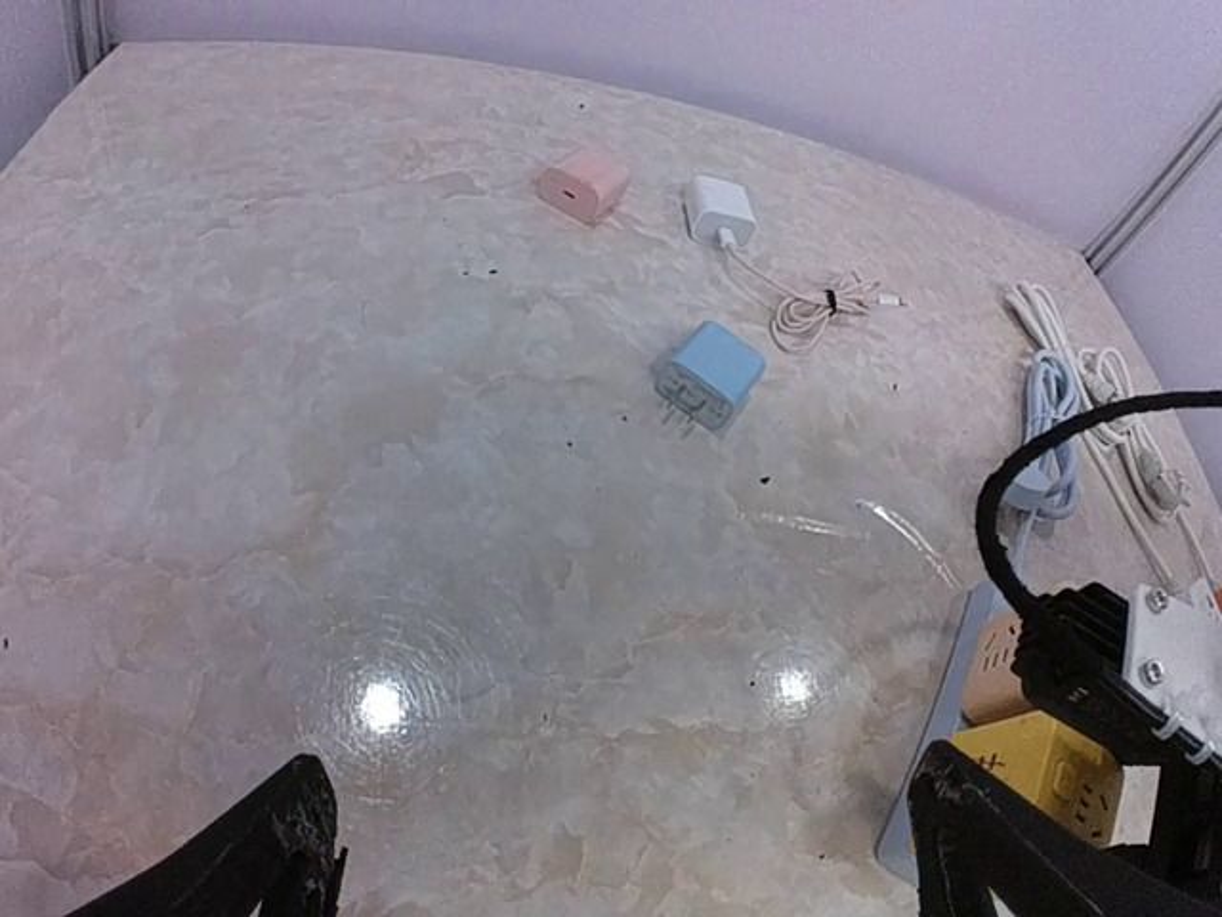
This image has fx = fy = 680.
Prompt: Okay, the pink charger located at x=587, y=186 versus the bench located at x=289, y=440: which one's closer to the camera?
Response: That's the bench.

Prompt: What width must the gripper clear to close on the blue plug? Round it.
Response: 4 cm or so.

Prompt: Which is at less depth: the white charger located at x=720, y=209 or the yellow socket block located at x=1041, y=774?
Response: The yellow socket block sits closer.

Prompt: Which of these is closer to the viewer: the beige block located at x=993, y=669 or the blue plug?
Response: Should be the beige block.

Prompt: Report the point-to-point distance between the blue plug located at x=711, y=373 and the beige block located at x=993, y=669. Round it.
Response: 20 cm

